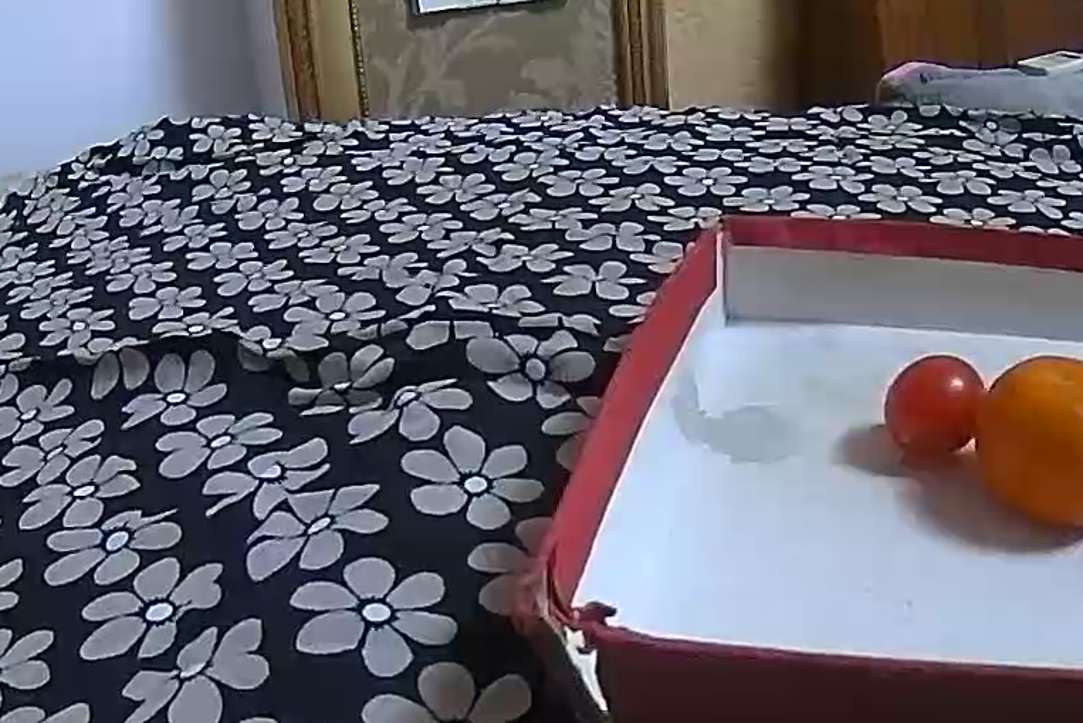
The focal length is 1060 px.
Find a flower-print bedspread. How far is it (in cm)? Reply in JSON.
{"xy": [146, 486], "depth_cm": 28.2}
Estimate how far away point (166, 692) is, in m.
0.205
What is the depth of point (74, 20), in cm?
81.2
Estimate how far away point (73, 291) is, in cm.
42.8
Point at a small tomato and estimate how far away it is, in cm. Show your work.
Location: (934, 408)
Opposite edges: (915, 466), (946, 353)
Span in pixels = √((946 − 915)² + (466 − 353)²) = 117 px
Real span ≈ 3.0 cm
Distance from the camera = focal length × real span / span in pixels = 1060 × 3.0 / 117 = 27.2 cm
